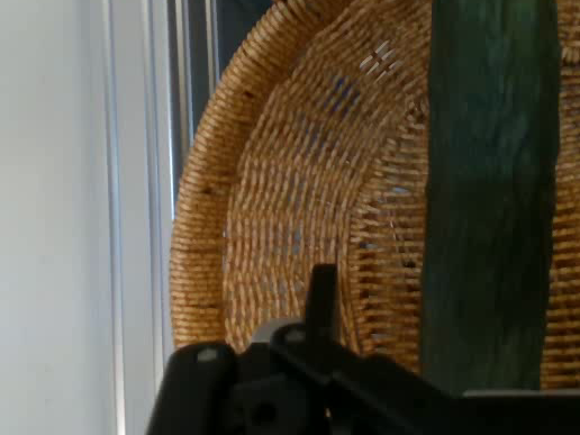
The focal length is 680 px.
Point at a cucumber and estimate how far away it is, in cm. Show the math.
Pixel: (490, 142)
Edge pixels: (430, 142), (558, 147)
Size in pixels = √((558 - 430)² + (147 - 142)²) = 128 px
True size ≈ 3.7 cm
Distance from the camera = focal length · true size / size in pixels = 680 · 3.7 / 128 = 19.7 cm
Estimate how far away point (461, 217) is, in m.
0.196
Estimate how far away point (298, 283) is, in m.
0.289
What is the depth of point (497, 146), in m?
0.191
